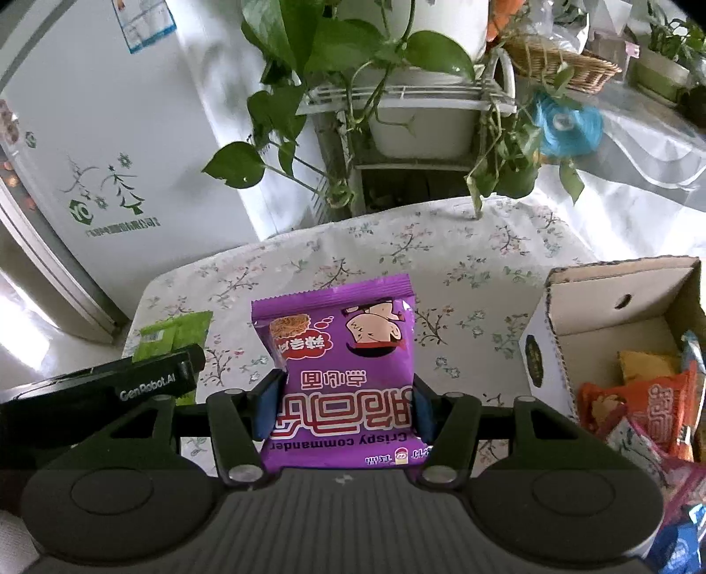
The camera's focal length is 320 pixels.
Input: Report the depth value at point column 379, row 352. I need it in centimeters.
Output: Approximately 13.1 cm.
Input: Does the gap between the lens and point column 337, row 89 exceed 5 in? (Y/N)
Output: Y
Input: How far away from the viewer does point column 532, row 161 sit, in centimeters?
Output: Looks like 27.3 cm.
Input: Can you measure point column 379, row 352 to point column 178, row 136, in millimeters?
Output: Around 310 mm.
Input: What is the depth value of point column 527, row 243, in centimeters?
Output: It's about 32.6 cm away.
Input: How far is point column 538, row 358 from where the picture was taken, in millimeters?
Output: Somewhere near 202 mm.
